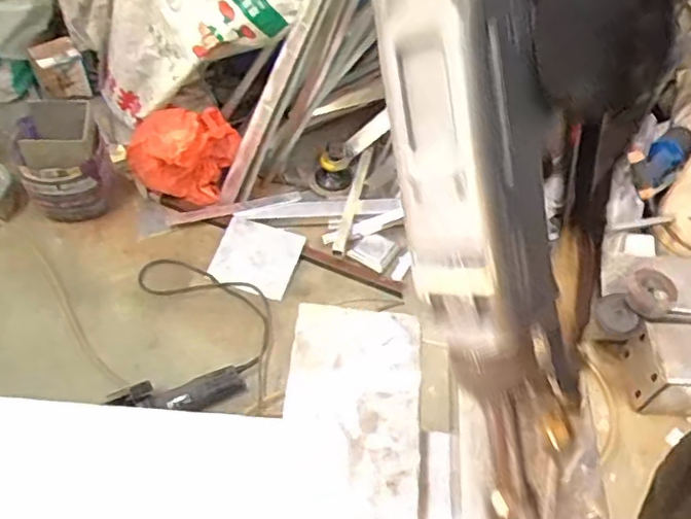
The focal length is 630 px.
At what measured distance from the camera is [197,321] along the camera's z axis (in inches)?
53.40

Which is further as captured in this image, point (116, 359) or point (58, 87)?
point (58, 87)

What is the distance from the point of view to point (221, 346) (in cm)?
131.4

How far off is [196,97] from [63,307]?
62.7 centimetres

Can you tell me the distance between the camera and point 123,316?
1.364m

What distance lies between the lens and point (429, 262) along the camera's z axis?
189 mm

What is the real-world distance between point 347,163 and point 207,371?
622 millimetres

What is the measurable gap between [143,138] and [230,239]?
1.006 feet

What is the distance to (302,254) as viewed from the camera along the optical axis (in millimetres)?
1490

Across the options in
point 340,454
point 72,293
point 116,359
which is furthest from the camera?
point 72,293

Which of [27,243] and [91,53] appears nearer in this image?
[27,243]

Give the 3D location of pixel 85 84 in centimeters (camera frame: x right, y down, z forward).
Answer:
(-71.2, -47.8, 172.1)

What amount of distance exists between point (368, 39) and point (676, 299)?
897 mm

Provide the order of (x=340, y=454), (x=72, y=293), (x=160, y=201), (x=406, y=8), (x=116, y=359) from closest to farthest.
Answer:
1. (x=406, y=8)
2. (x=340, y=454)
3. (x=116, y=359)
4. (x=72, y=293)
5. (x=160, y=201)

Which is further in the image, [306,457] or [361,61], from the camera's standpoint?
[361,61]

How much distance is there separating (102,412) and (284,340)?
2.860 ft

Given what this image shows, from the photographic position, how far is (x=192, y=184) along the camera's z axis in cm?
151.5

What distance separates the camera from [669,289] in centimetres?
125.7

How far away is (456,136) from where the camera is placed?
0.172 m

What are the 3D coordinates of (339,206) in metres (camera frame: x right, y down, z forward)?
(-0.014, -0.131, 1.556)

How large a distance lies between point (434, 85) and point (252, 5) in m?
1.277

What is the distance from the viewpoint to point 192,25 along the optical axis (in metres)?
1.387

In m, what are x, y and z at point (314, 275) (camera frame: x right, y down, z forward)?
(-0.073, 0.037, 1.469)
